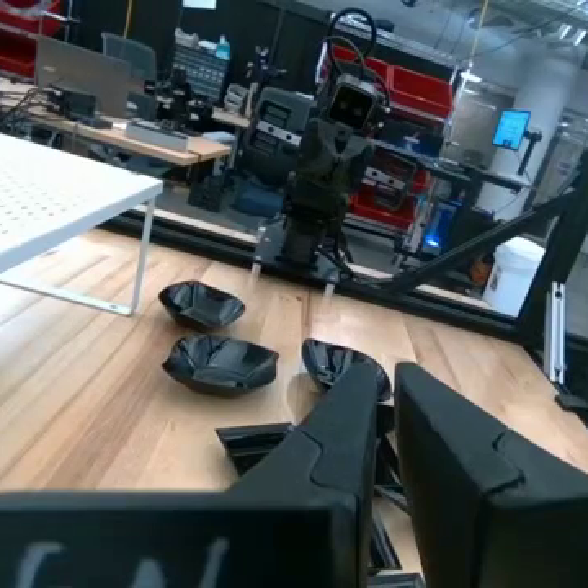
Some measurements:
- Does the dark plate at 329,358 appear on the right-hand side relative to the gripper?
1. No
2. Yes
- 1
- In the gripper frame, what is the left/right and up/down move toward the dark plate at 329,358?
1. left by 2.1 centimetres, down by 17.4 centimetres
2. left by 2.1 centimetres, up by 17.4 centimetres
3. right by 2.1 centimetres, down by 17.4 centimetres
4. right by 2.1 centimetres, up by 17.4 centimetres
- 1
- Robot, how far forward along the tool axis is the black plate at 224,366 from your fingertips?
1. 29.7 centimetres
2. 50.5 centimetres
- 1
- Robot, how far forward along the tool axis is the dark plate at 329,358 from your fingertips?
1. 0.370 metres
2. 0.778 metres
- 1
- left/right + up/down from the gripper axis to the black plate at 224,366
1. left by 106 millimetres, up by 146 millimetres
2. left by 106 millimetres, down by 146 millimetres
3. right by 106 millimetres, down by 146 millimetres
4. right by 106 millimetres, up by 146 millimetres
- 2
